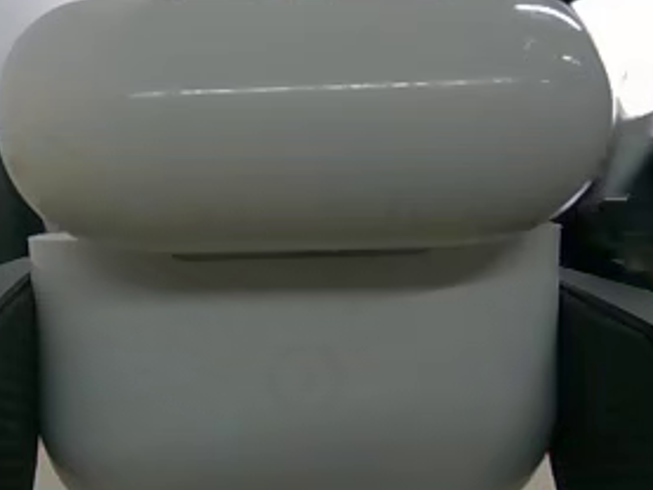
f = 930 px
Guess how far the case near (298, 385) is from the lens.
Answer: 0.086 meters.
How far apart are the point at (541, 184) and the case near (298, 385) in real space, point to point?
Answer: 0.028 meters.
How far does the camera sit from the point at (574, 335)?
Answer: 0.089 meters.
Depth estimate for the point at (541, 184), please.
Answer: 0.079 meters.
Could you work out the distance between the point at (574, 335) and the point at (599, 338)?
Answer: 0.005 meters.
So how far away from us is the point at (201, 140) in this picture?
Answer: 0.076 meters.
